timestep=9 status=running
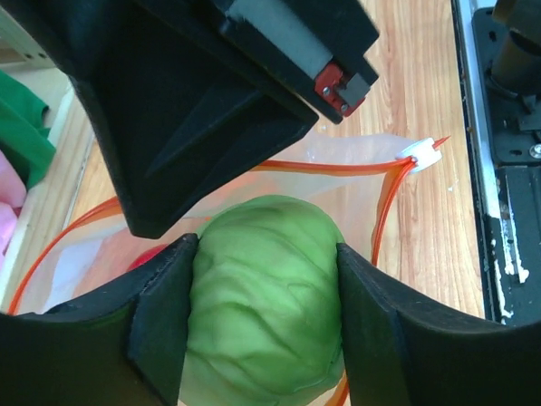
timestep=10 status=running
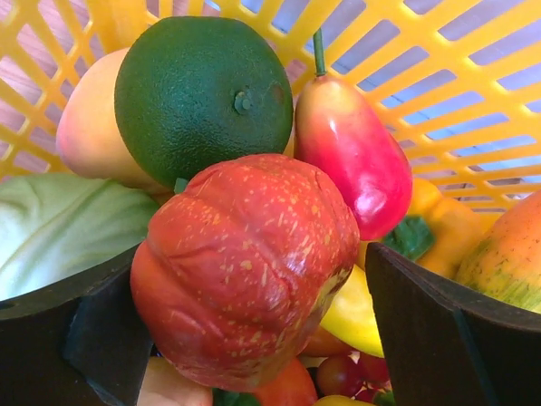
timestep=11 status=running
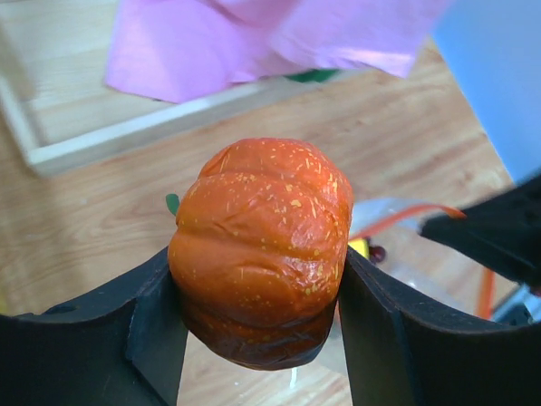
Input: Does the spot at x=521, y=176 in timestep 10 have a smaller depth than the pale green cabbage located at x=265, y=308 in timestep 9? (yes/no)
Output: no
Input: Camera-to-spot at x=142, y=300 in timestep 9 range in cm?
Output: roughly 8.1 centimetres
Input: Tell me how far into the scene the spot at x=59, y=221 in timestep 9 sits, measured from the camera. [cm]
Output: roughly 41.1 centimetres
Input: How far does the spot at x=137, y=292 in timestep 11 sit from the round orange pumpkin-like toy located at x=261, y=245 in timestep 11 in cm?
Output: roughly 3.4 centimetres
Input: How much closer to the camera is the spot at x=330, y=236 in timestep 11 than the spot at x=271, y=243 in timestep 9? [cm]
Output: 2.0 centimetres
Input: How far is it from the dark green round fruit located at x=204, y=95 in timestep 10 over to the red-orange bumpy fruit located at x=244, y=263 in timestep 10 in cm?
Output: roughly 6.4 centimetres
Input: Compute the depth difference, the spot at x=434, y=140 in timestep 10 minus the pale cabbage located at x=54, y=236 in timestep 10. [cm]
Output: roughly 6.0 centimetres
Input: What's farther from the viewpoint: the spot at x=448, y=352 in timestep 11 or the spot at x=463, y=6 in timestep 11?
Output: the spot at x=463, y=6 in timestep 11
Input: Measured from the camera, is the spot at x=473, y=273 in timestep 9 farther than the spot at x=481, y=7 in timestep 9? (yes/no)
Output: no
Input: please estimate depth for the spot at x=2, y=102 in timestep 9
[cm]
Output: roughly 31.1 centimetres
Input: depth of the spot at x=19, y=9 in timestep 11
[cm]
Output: roughly 42.1 centimetres
